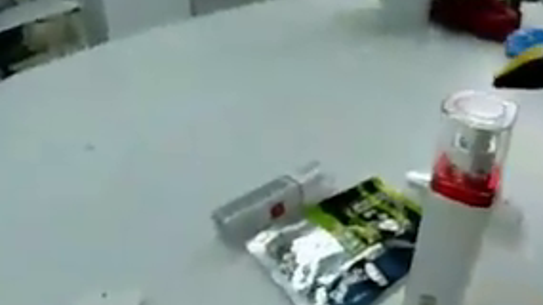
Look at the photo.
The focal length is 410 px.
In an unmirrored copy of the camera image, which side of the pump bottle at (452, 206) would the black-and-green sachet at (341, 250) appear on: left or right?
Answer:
left
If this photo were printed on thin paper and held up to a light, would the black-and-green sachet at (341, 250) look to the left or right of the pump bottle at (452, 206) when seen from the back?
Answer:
right
